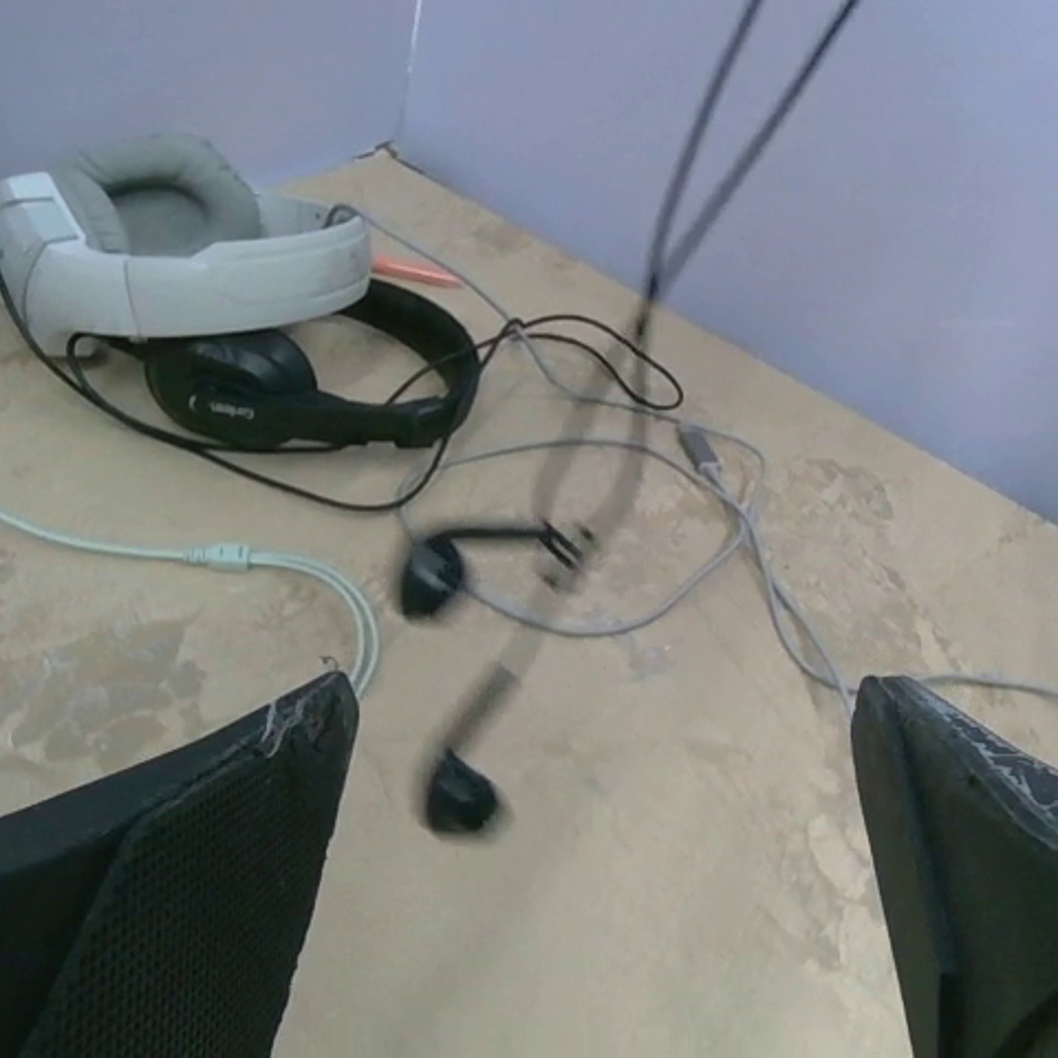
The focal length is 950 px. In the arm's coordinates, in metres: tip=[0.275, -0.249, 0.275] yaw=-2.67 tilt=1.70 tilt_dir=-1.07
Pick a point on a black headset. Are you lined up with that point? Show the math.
Black headset: pixel (298, 386)
Going straight down, the gripper lands: below the picture
Offset right in the picture: about -0.140 m
Offset up in the picture: about 0.337 m
Picture right, in the arm's axes = (cos(yaw), sin(yaw)) = (cos(-2.67), sin(-2.67)) = (-0.891, -0.454)
Picture up, in the arm's axes = (-sin(yaw), cos(yaw)) = (0.454, -0.891)
Move = offset right * picture right + offset up * picture up = -0.140 * (-0.891, -0.454) + 0.337 * (0.454, -0.891) = (0.278, -0.237) m
New position = tip + move = (0.275, -0.249) + (0.278, -0.237) = (0.553, -0.486) m
Distance to move = sqrt(0.278^2 + (-0.237)^2) = 0.365 m
Lined up (within 0.02 m)? 0.365 >= 0.02, so no
